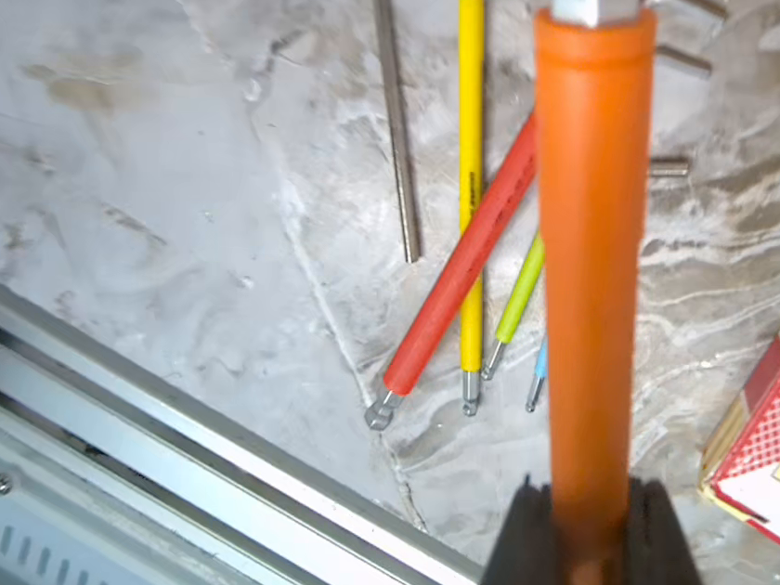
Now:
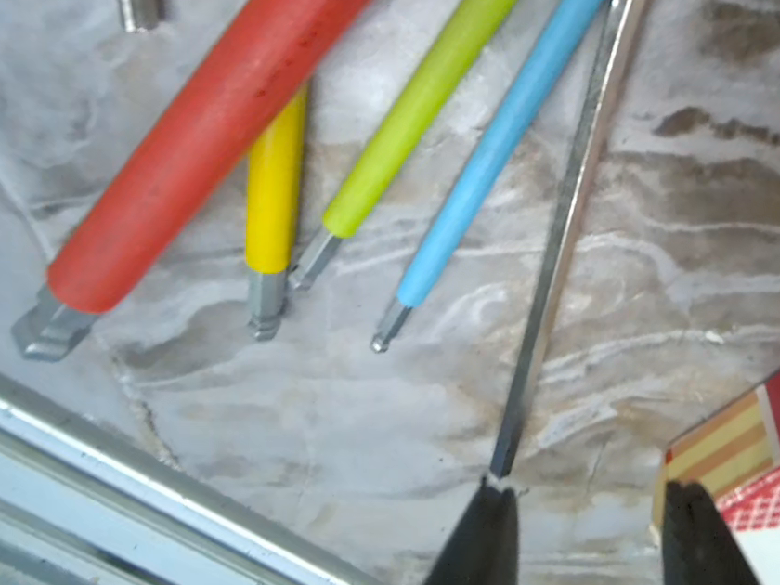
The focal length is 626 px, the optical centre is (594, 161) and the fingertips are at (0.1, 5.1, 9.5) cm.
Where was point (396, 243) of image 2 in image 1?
[531, 345]
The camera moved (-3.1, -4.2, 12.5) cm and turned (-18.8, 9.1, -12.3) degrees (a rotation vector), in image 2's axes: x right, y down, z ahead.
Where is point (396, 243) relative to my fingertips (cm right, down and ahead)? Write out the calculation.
Match in image 1: (531, 345)
Lens distortion: small, but non-square pixels can throw off triangulation
Depth by eye ≈ 13.1 cm
Right of the camera = (x − centre x) × depth / focal length = (396 − 594) × 13.1 / 626 = -4.1 cm
Down from the camera = (y − centre y) × depth / focal length = (243 − 161) × 13.1 / 626 = 1.7 cm
From the fingertips = (right, down, depth) − fingertips = (-4.1, 1.7, 13.1) − (0.1, 5.1, 9.5) = (-4.2, -3.4, 3.6) cm
Between the fingers? no
